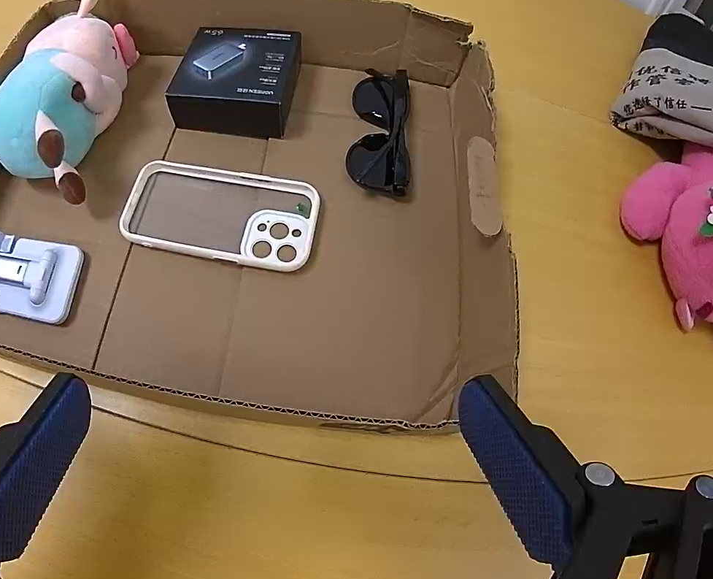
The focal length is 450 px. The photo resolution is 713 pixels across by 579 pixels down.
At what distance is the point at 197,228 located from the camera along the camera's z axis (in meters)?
0.338

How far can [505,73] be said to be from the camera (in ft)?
1.534

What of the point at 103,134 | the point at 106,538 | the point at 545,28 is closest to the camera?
the point at 106,538

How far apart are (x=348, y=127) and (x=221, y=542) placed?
0.358 metres

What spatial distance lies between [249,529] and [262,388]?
10.2 cm

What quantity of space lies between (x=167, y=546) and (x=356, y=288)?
23.7 centimetres

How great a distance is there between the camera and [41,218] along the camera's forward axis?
31.6 centimetres

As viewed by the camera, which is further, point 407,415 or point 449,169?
point 449,169

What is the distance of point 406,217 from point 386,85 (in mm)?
140

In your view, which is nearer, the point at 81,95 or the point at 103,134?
the point at 81,95

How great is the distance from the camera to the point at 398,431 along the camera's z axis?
1.019ft

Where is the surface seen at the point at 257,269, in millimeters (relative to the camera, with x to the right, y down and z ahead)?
(-75, -15, 335)

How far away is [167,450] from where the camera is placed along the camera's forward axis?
0.280m

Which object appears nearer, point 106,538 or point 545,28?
point 106,538

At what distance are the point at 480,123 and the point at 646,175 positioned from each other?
8.74 inches

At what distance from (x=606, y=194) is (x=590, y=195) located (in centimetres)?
2.7

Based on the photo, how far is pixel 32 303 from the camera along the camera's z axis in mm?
281

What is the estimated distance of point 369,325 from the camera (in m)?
0.334

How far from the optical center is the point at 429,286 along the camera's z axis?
35.1 centimetres

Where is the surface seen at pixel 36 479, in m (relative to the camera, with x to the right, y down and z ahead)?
(-0.065, 0.043, 0.071)

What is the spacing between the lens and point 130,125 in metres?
0.361

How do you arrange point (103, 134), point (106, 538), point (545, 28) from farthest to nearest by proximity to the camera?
1. point (545, 28)
2. point (103, 134)
3. point (106, 538)

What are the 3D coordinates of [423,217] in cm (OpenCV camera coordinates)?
(5.7, -5.9, 37.2)
